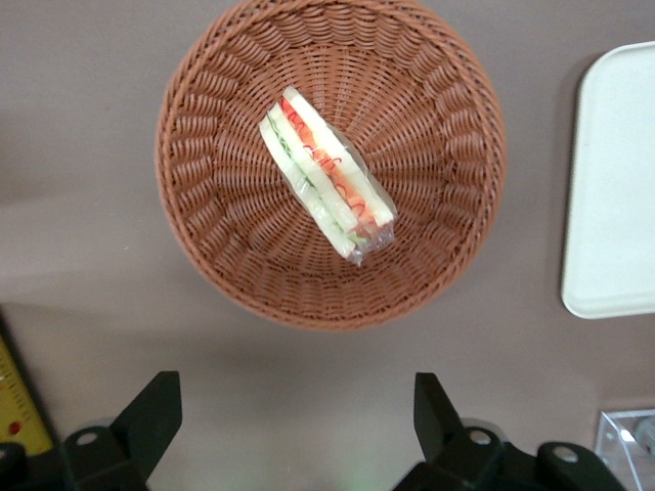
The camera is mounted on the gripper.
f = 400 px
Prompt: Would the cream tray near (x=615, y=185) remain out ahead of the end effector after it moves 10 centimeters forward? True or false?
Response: true

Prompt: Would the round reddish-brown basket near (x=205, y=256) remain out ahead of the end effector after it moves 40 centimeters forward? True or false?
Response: false

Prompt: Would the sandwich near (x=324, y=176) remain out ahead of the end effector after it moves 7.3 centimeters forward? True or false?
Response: true

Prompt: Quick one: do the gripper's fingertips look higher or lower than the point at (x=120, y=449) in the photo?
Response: higher

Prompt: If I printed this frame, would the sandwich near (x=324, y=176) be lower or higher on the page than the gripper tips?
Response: higher

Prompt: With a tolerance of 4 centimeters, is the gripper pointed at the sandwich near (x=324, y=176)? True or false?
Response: false

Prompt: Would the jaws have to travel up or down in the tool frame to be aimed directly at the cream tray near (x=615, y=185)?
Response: up

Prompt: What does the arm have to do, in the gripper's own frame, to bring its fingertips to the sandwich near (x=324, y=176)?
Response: right by 0.9 centimeters, then up by 8.4 centimeters, then forward by 13.9 centimeters

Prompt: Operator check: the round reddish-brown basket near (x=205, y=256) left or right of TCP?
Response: left

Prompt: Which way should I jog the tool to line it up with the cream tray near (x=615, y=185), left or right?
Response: right

